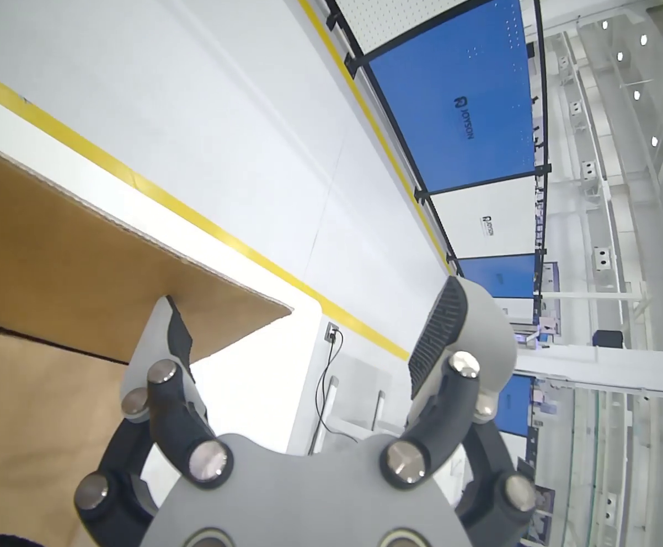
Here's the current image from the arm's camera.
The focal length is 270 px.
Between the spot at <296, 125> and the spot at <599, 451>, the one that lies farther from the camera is the spot at <599, 451>.
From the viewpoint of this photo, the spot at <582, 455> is 4.8 meters away.
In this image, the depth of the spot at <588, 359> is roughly 4.4 meters.
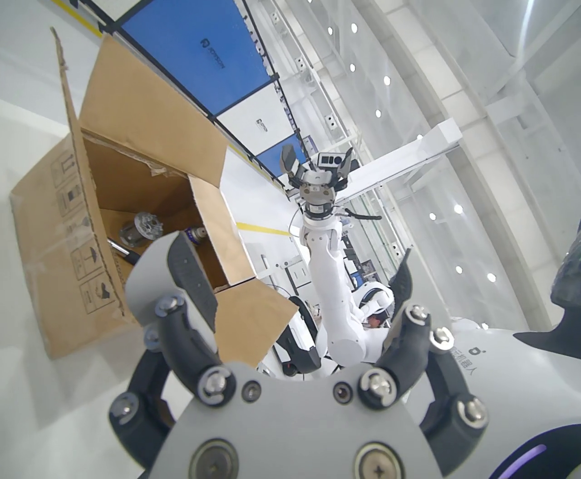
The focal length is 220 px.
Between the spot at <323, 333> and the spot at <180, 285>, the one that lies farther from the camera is the spot at <323, 333>.
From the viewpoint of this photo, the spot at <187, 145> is 0.4 meters away.
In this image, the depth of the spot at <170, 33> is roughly 1.8 meters.
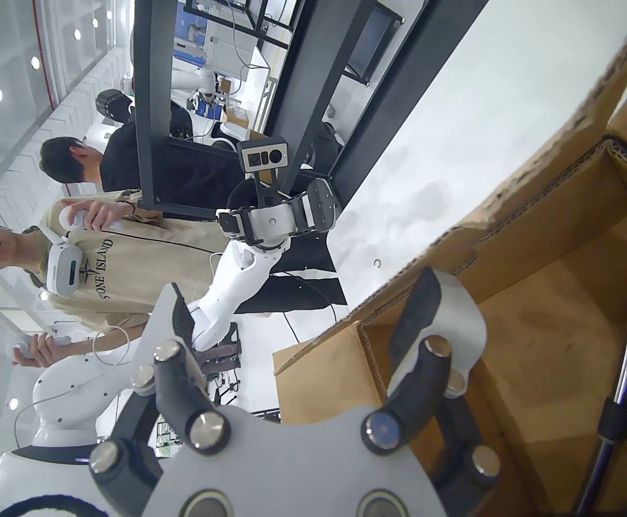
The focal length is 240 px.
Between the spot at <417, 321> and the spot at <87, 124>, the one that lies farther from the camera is the spot at <87, 124>.
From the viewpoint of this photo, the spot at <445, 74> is 0.3 meters away.
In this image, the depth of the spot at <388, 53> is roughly 1.3 meters.
